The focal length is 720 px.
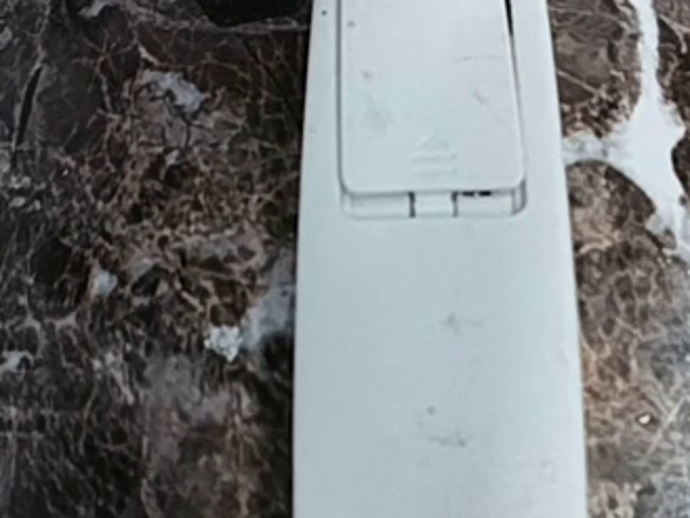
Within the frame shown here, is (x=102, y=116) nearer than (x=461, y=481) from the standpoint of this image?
No

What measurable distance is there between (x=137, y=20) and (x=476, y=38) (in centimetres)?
7.3

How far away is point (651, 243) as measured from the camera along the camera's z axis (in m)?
0.107

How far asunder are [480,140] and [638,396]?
45 mm

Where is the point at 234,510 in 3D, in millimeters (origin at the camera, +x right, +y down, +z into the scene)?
(-17, 37, 102)

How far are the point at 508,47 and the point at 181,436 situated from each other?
0.075 meters

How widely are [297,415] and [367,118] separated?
0.040 metres

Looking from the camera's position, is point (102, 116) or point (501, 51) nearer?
point (501, 51)

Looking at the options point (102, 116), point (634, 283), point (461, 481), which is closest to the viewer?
point (461, 481)

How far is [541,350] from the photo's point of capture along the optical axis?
0.271ft

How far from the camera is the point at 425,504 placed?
79mm

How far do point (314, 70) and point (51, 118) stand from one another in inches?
2.39

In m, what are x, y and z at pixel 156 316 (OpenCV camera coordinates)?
(-0.030, 0.009, 0.114)

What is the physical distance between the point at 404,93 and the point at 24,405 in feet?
0.259

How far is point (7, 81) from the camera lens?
13.6 centimetres

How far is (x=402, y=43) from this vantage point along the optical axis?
98 mm

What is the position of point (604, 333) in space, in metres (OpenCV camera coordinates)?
(0.039, 0.011, 0.104)

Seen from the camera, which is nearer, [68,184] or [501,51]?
[501,51]

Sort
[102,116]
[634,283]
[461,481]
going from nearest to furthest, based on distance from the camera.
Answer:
[461,481] → [634,283] → [102,116]

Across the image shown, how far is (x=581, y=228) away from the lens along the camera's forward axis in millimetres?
110

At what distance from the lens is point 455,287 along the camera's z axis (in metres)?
0.087

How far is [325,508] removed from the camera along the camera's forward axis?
0.263 ft

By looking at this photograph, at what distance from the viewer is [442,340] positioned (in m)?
0.085
